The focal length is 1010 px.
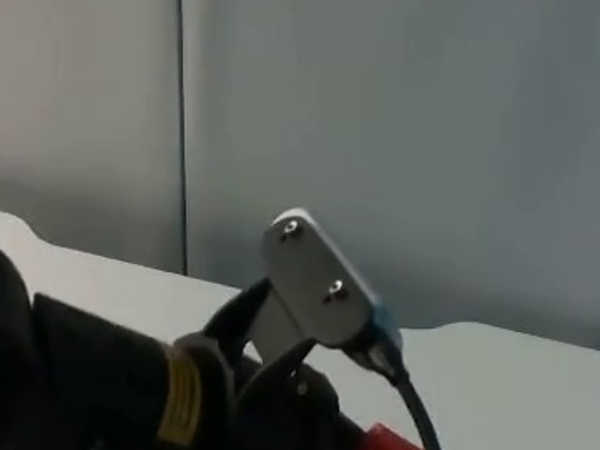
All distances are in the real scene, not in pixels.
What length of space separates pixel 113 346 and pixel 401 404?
47.0cm

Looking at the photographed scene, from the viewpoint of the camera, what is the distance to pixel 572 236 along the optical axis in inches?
32.03

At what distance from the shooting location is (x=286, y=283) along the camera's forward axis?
0.394m

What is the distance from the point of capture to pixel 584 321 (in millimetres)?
852

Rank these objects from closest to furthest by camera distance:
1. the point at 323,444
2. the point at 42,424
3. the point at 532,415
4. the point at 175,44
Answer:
1. the point at 42,424
2. the point at 323,444
3. the point at 532,415
4. the point at 175,44

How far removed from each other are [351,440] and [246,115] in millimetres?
472

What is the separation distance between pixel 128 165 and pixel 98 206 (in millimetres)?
64

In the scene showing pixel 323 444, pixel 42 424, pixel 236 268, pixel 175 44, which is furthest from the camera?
pixel 236 268

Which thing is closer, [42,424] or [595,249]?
[42,424]

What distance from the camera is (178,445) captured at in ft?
1.139

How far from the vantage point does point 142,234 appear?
0.962 m

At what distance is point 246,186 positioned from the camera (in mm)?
892

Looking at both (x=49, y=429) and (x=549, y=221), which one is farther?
(x=549, y=221)

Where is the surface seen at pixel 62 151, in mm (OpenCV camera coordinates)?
(-218, -67, 940)

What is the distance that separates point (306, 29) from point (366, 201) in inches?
6.09

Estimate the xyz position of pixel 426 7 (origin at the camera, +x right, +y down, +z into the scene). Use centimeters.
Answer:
(9.1, -15.7, 75.2)

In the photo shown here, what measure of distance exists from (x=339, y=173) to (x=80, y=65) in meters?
0.241

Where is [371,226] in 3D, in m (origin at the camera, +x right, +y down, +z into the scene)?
(0.061, 0.001, 0.871)

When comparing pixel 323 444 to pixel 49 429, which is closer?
pixel 49 429

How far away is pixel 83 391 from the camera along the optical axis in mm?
315

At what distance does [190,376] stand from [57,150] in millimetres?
630

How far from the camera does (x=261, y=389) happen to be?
1.225 ft

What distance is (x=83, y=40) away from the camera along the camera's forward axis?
867 mm
